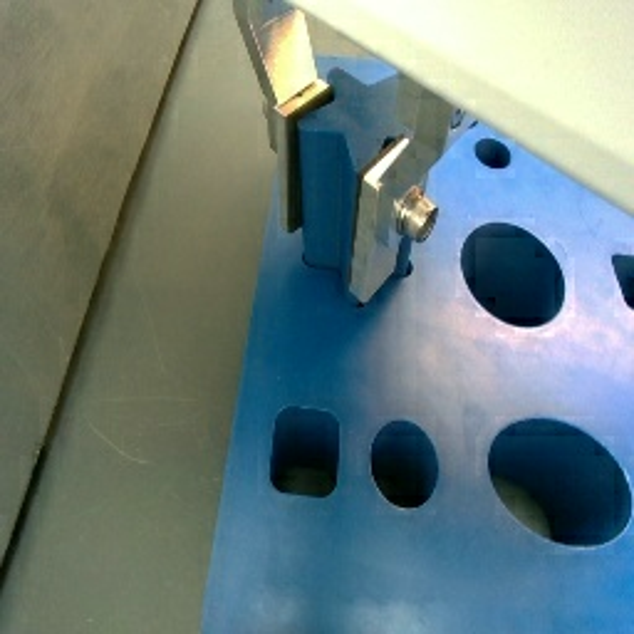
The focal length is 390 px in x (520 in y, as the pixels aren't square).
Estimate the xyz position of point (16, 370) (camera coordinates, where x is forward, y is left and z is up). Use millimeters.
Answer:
(179, 137, -18)

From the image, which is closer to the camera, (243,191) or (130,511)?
(130,511)

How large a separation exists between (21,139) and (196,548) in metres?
0.185

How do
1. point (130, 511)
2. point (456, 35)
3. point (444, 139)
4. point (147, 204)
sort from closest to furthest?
1. point (456, 35)
2. point (444, 139)
3. point (130, 511)
4. point (147, 204)

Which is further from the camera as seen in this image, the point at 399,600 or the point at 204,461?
the point at 204,461

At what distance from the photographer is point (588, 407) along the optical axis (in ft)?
0.467

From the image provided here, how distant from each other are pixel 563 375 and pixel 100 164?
262 mm

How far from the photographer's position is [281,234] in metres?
0.172

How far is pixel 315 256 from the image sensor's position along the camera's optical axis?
0.521 ft

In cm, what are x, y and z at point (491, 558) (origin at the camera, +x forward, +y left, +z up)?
(12.0, -5.7, -5.6)

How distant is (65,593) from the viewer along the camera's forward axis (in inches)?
6.32

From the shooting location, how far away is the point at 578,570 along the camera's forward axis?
118 millimetres

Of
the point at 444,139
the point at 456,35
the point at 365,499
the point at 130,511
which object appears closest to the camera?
the point at 456,35

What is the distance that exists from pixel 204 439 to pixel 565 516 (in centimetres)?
16.2

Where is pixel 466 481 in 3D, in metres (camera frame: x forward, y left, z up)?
(0.130, -0.053, -0.041)

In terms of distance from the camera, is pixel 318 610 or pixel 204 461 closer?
pixel 318 610

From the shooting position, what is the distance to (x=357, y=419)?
5.40 inches

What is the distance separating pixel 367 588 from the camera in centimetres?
11.5

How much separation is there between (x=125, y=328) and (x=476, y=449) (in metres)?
0.183

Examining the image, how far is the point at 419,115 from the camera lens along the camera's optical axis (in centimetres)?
10.2

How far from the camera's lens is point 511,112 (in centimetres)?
6.8

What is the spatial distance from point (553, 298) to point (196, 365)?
6.85 inches

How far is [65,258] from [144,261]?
0.042m
